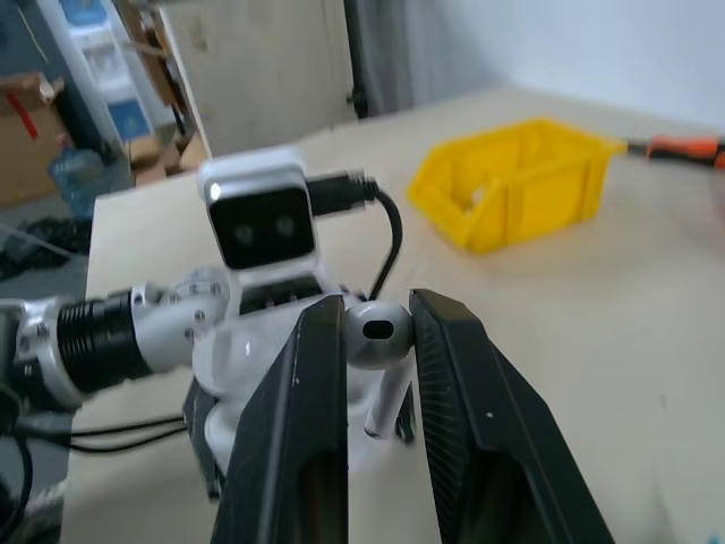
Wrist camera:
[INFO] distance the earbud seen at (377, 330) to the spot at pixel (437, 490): 3.5 centimetres
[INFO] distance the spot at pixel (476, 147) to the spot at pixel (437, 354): 44.5 centimetres
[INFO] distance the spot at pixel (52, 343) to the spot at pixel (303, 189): 16.9 centimetres
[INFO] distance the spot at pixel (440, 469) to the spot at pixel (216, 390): 7.7 centimetres
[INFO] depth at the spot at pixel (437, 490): 7.3 centimetres
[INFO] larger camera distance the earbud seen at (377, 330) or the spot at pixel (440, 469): The earbud seen at (377, 330)
